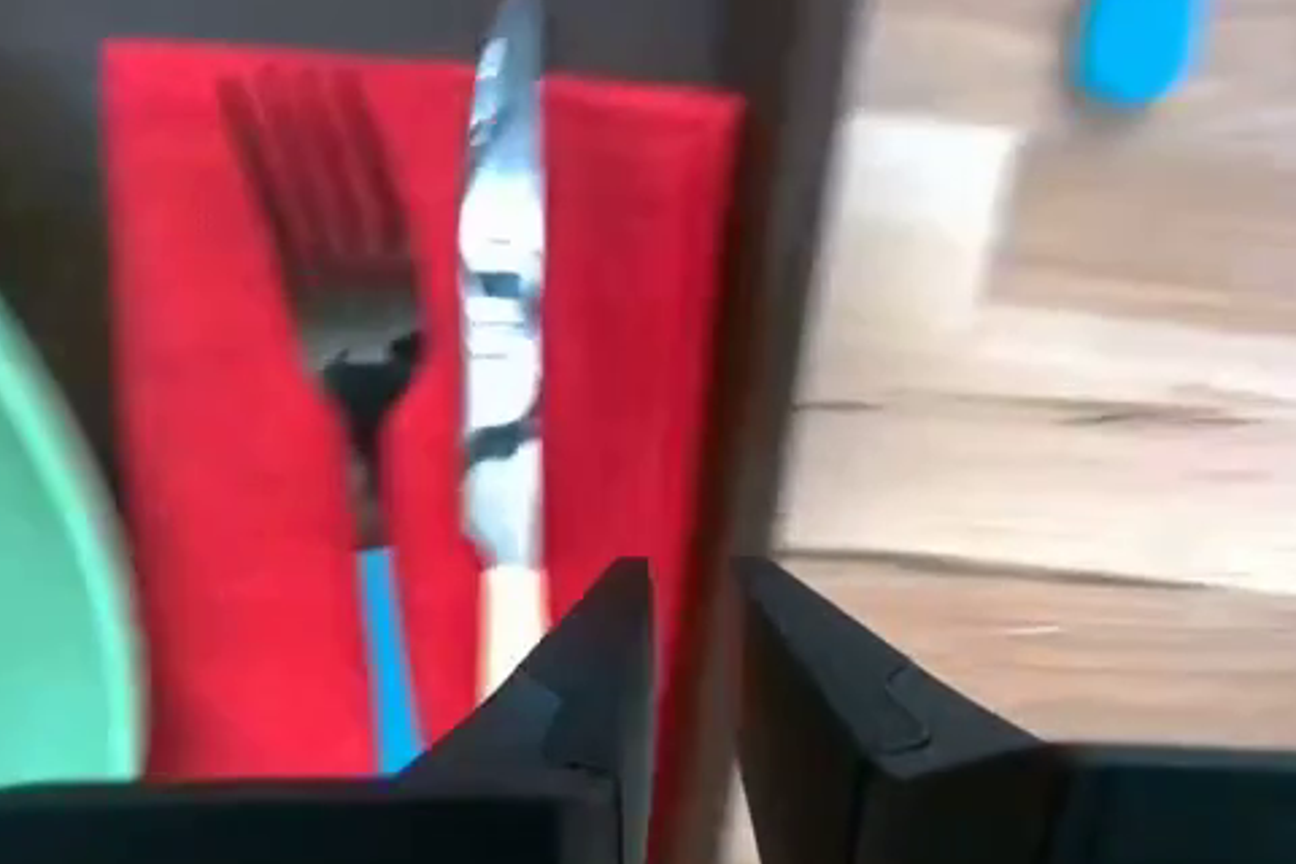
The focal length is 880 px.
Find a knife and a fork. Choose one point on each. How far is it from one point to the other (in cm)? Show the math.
Knife: pixel (503, 217), depth ~ 16.6 cm
Fork: pixel (298, 114), depth ~ 16.3 cm
Offset in the image plane ~ 4.3 cm
Depth offset = 16.6 - 16.3 = 0.3 cm
Distance = sqrt(offset in the image plane**2 + depth offset**2) = sqrt(4.3**2 + 0.3**2) = 4.3 cm
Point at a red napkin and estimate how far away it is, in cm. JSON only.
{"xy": [233, 436], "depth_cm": 18.6}
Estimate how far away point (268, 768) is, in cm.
20.9
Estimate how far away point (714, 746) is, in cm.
18.5
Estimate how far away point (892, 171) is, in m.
0.164
